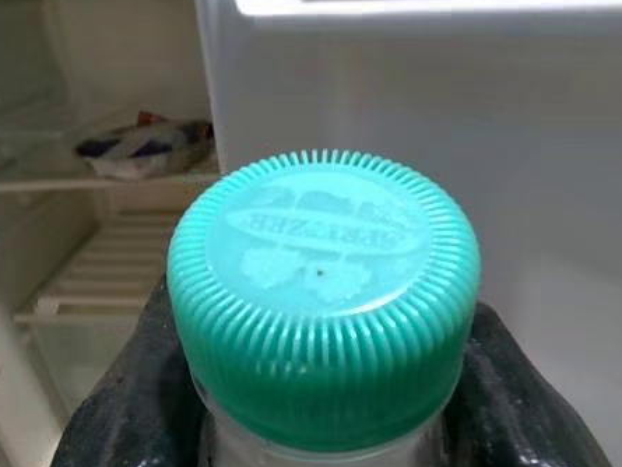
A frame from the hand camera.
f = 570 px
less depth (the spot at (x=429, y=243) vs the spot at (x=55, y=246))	spot at (x=429, y=243)
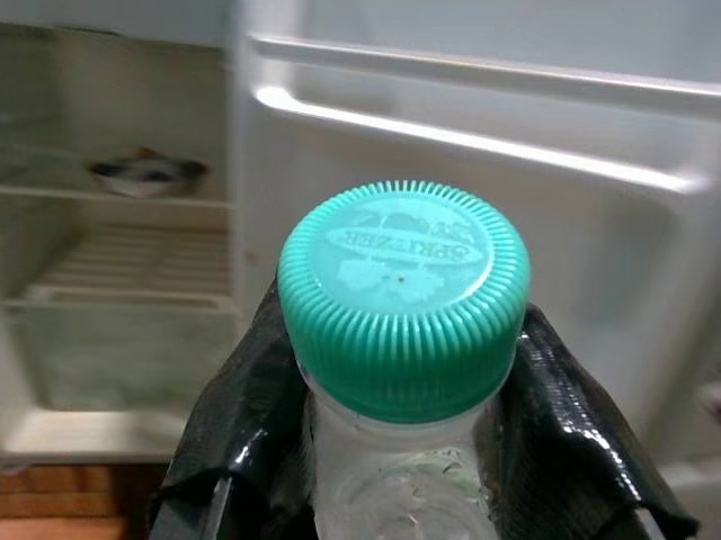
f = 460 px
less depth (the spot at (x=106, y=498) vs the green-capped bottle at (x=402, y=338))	green-capped bottle at (x=402, y=338)
